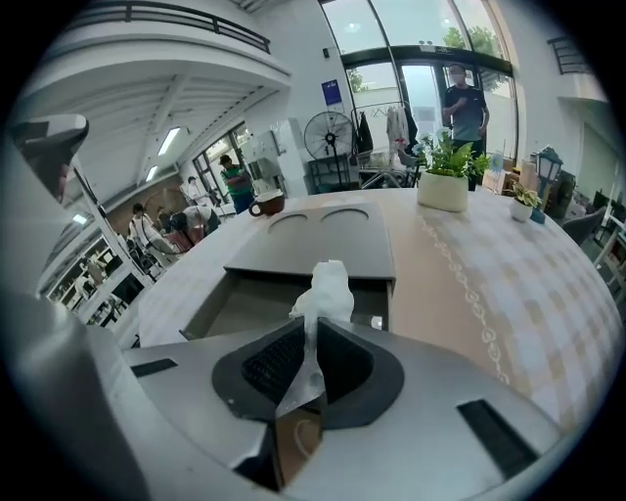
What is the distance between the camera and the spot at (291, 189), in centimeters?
Around 300.1 centimeters.

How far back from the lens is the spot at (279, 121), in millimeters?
Around 2610 millimeters.

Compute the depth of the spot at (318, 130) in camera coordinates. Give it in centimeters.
Around 196.9 centimeters.

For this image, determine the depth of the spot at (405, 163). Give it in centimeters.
Around 182.3 centimeters.

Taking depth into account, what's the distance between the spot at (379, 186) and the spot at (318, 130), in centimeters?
Around 146.0 centimeters.

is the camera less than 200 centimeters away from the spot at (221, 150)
No.

